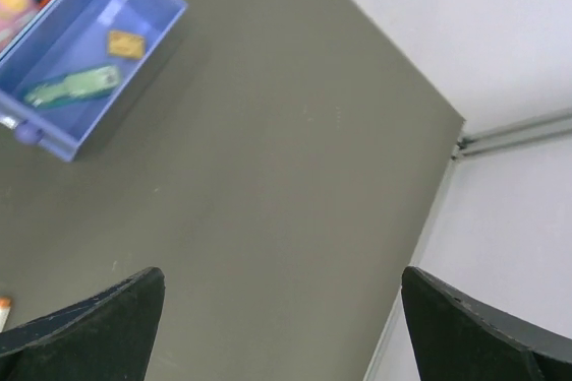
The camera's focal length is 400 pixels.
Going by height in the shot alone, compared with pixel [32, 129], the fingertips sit lower.
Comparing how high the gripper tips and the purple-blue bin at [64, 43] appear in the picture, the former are lower.
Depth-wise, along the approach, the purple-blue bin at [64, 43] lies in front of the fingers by 0.288 meters.
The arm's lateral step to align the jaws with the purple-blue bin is 0.210 meters to the left.
